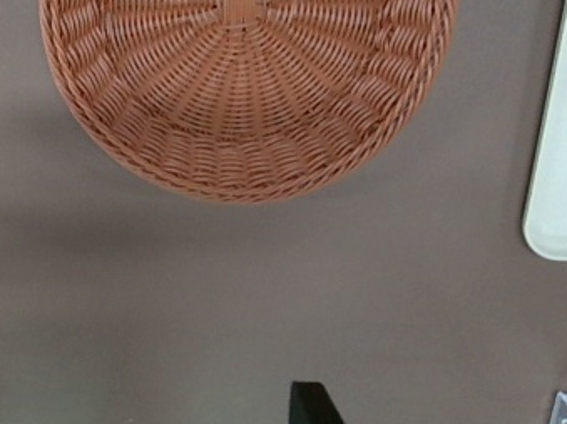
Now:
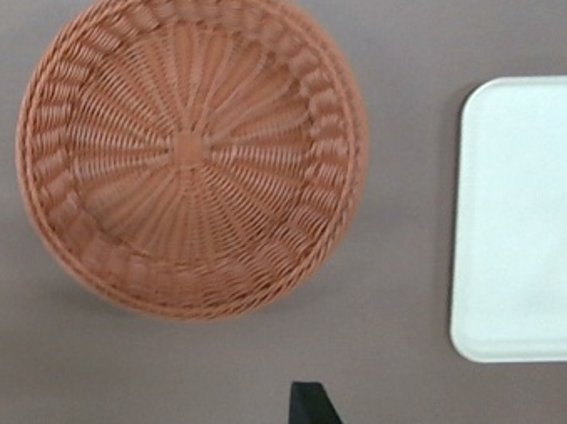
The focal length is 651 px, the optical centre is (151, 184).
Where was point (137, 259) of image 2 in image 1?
[176, 132]
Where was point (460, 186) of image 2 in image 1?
[557, 58]
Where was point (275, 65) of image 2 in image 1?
out of view
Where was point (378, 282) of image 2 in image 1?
[447, 168]
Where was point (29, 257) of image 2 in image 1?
[54, 128]
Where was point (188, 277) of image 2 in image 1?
[232, 155]
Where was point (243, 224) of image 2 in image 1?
[298, 96]
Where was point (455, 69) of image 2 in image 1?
out of view
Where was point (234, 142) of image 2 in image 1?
out of view
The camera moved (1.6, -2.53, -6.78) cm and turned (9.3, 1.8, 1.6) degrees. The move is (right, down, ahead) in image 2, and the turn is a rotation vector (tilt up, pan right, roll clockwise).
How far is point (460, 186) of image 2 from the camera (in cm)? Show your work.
In image 1: (557, 58)
Lens distortion: small
Corrected for the turn = (557, 58) rotated by (-9.3, -1.8, -1.6) degrees = (520, 156)
Parallax in x = 520 - 460 = 60 px
Pixels from centre = 520 - 151 = 369 px
Depth = (focal length * move right - pixels from centre * move ahead) / parallax = (651 * 1.6 - 369 * (-6.78)) / 60 = (1041.6 - (-2501.82)) / 60 = 3543.42 / 60 = 59.1 cm
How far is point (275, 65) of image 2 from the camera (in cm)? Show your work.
In image 1: out of view, so can't triangulate
Depth ~ 56.4 cm
